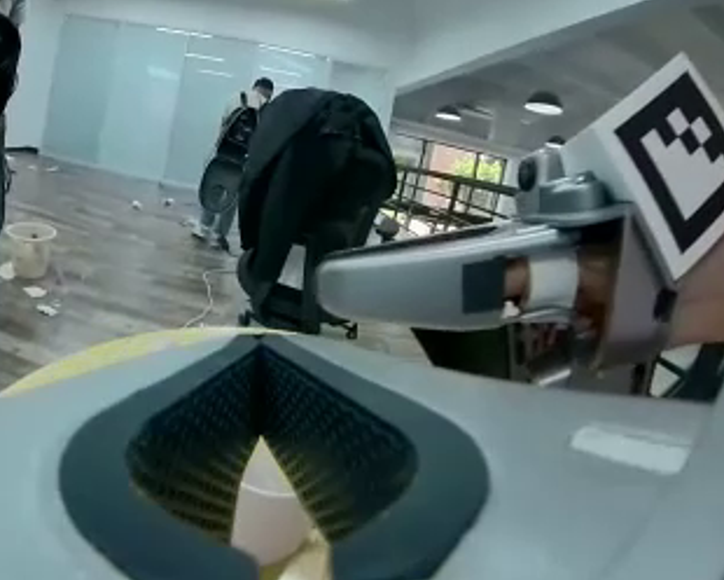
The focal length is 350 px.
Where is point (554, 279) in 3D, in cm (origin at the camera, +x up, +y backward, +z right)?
(0.1, -13.8, 7.3)

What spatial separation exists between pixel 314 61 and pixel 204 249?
129.37 inches

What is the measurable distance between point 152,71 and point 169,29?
2.192ft

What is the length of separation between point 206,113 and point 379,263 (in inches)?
188.96

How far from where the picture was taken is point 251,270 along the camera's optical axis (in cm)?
112.9

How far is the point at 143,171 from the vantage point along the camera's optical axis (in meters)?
3.921

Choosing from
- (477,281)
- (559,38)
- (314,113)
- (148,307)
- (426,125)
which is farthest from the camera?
(426,125)

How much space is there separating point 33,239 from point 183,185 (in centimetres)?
318.2

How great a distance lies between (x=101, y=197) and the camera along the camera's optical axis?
107.07 inches

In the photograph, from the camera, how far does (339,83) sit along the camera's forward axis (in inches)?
170.09

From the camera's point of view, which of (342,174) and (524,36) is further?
(524,36)

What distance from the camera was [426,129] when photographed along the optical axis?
6.024 m

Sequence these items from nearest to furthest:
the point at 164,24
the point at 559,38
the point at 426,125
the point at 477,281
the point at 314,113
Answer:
the point at 477,281, the point at 314,113, the point at 559,38, the point at 164,24, the point at 426,125

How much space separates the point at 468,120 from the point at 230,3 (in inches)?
184.23

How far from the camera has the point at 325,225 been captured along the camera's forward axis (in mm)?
1178

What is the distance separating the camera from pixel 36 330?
3.575 ft

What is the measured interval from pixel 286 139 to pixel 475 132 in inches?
248.85

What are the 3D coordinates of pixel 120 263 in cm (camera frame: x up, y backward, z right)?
(8.3, -184.3, -144.8)

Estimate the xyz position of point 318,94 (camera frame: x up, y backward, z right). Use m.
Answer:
(0.561, -0.921, -0.103)

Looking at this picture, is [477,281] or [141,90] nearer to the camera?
[477,281]

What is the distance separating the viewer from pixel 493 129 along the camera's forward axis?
6.369 metres

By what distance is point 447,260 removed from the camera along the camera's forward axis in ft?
0.484

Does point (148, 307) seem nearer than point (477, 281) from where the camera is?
No
